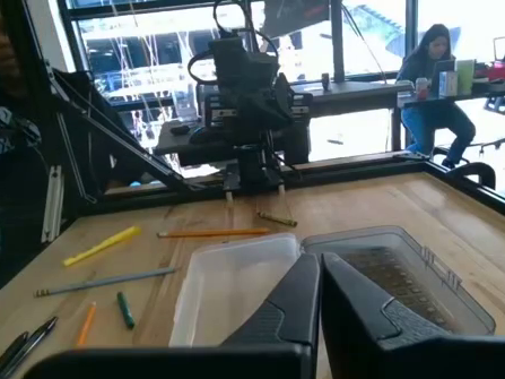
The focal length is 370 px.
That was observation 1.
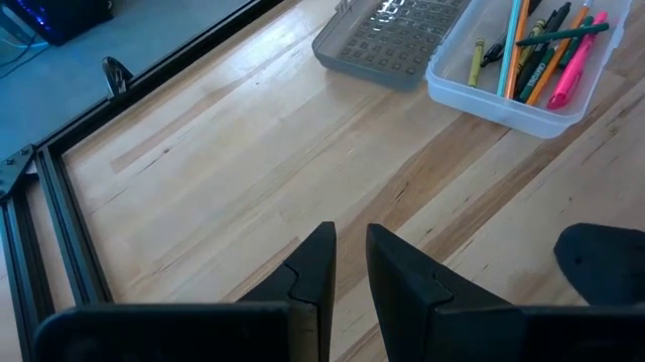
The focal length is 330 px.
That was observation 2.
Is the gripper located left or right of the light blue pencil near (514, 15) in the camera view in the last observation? Left.
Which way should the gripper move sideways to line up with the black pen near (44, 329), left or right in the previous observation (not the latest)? Left.
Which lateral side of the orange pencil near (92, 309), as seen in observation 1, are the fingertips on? Right.
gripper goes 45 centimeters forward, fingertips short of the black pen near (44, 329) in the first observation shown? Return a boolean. False
